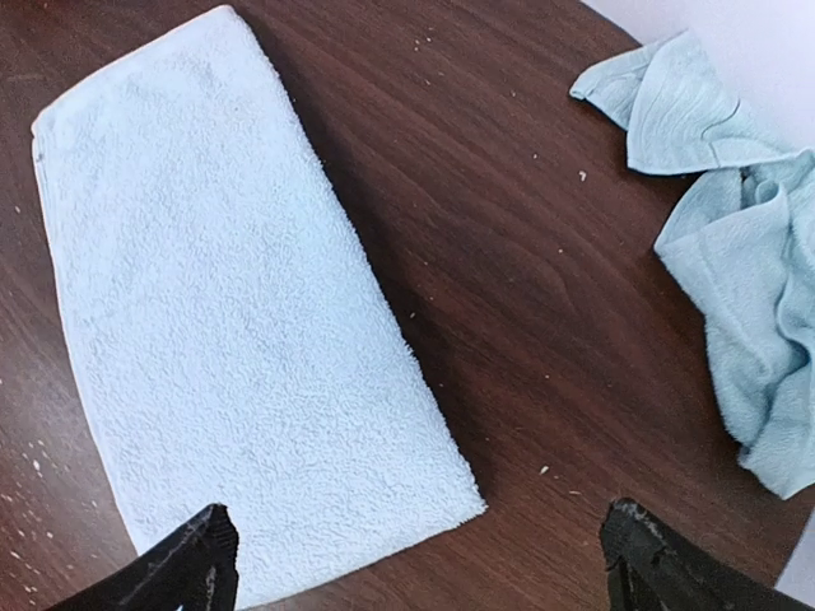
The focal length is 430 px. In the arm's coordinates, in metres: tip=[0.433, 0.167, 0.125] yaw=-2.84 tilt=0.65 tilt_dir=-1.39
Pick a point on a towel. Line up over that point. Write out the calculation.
Towel: at (247, 374)
Where the gripper would land: (401, 473)
Gap right in the picture ~ -0.072 m
Gap up in the picture ~ 0.044 m
Picture right, in the arm's axes = (cos(yaw), sin(yaw)) = (cos(-2.84), sin(-2.84)) = (-0.955, -0.297)
Picture up, in the arm's axes = (-sin(yaw), cos(yaw)) = (0.297, -0.955)
Move = gap right * picture right + gap up * picture up = -0.072 * (-0.955, -0.297) + 0.044 * (0.297, -0.955) = (0.082, -0.021) m
Target = tip + move = (0.433, 0.167) + (0.082, -0.021) = (0.515, 0.146) m
Length of the move = sqrt(0.082**2 + (-0.021)**2) = 0.085 m
Lined up before the move (within 0.02 m)? 0.085 >= 0.02, so no
